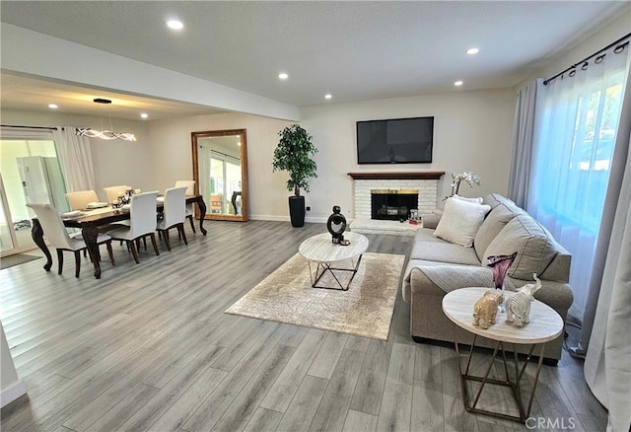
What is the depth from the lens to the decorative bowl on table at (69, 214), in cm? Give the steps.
Edge pixels: (60, 216), (82, 213)
Real size across the line of sight ≈ 29.7 cm
Size in the image = √((82 - 60)² + (216 - 213)²) = 22 px
Focal length ≈ 290 px
Depth = focal length · real size / size in the image = 290 · 29.7 / 22 = 391.5 cm
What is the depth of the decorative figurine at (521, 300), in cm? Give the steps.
Edge pixels: (534, 273), (516, 326)
Real size across the line of sight ≈ 27.9 cm
Size in the image = √((534 - 516)² + (326 - 273)²) = 56 px
Depth = focal length · real size / size in the image = 290 · 27.9 / 56 = 144.5 cm
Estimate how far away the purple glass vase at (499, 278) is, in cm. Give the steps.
Edge pixels: (516, 252), (501, 311)
Real size across the line of sight ≈ 33.5 cm
Size in the image = √((516 - 501)² + (311 - 252)²) = 61 px
Depth = focal length · real size / size in the image = 290 · 33.5 / 61 = 159.3 cm
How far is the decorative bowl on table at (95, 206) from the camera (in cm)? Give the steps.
Edge pixels: (86, 206), (108, 204)
Real size across the line of sight ≈ 35.5 cm
Size in the image = √((108 - 86)² + (206 - 204)²) = 22 px
Depth = focal length · real size / size in the image = 290 · 35.5 / 22 = 468.0 cm
